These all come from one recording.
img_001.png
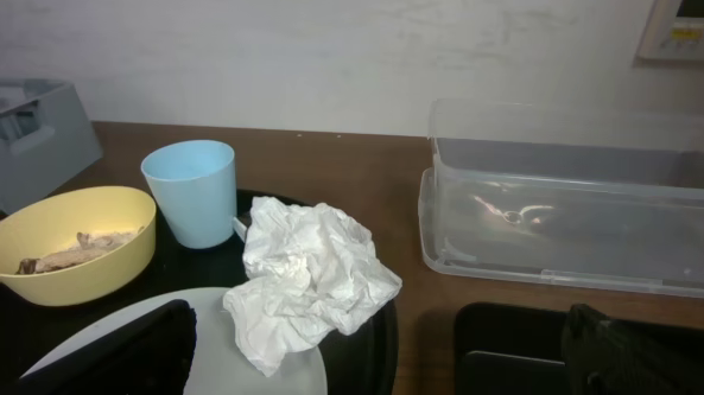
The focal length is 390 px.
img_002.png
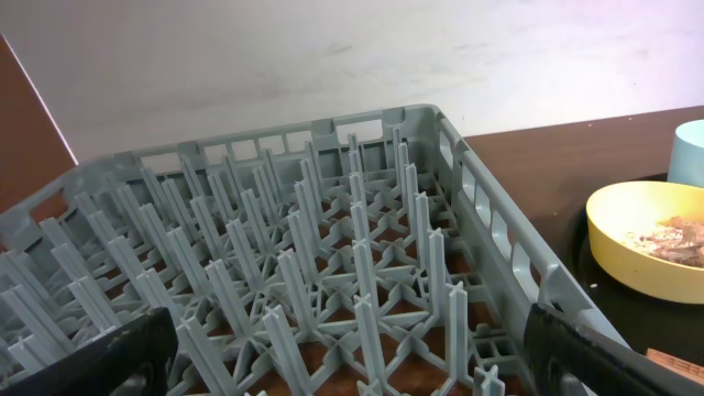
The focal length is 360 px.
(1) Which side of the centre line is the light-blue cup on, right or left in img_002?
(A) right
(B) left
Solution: (A)
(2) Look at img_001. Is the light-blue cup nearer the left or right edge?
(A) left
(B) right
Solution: (A)
